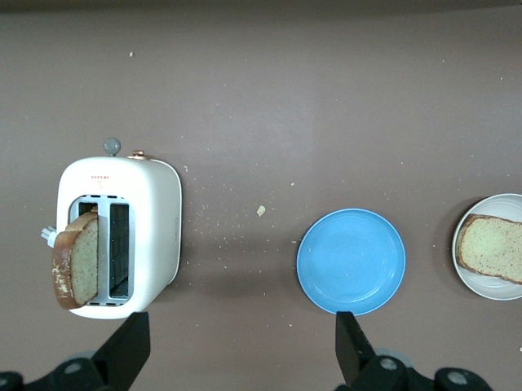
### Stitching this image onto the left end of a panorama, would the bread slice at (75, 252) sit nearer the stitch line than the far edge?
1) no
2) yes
1) no

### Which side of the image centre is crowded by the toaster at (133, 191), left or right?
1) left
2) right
1) left

